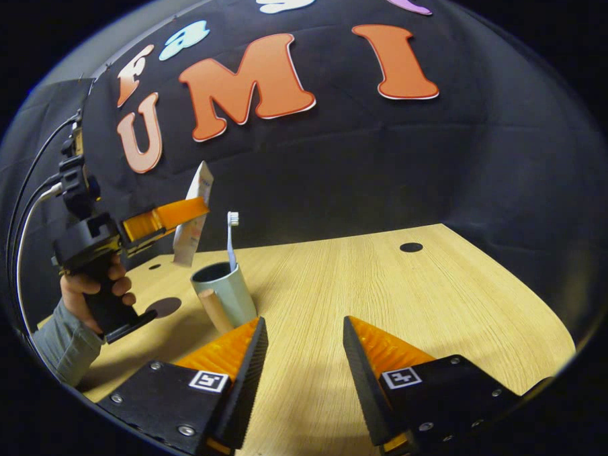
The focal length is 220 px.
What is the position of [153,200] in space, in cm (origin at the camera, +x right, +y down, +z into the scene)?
(-55.0, -11.5, 64.5)

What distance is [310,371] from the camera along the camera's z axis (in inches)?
7.21

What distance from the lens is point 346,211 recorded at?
0.55 metres

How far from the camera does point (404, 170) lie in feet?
1.53

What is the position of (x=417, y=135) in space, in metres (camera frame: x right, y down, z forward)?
(0.270, -0.246, 0.416)

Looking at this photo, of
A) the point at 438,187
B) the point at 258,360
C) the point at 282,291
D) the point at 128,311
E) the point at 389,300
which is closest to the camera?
the point at 258,360

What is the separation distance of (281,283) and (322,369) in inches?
9.22

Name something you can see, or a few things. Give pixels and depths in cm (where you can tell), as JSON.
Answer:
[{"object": "wooden table", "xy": [406, 303], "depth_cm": 26.1}, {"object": "toothpaste", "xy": [187, 242]}, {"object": "dark round coaster", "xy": [163, 307], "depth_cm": 35.5}, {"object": "pale cup", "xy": [228, 297], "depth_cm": 26.4}, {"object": "white toothbrush", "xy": [232, 257], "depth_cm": 30.3}]

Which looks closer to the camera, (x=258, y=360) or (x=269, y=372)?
(x=258, y=360)

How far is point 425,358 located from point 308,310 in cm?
24.1

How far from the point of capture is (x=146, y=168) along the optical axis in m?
0.59

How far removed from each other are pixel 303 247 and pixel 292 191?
169mm

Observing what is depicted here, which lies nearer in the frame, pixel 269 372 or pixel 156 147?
pixel 269 372

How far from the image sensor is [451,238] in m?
0.41

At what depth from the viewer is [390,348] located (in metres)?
0.09

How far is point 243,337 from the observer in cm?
11.1

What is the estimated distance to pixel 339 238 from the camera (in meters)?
0.58

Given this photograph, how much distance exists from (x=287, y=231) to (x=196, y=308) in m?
0.35
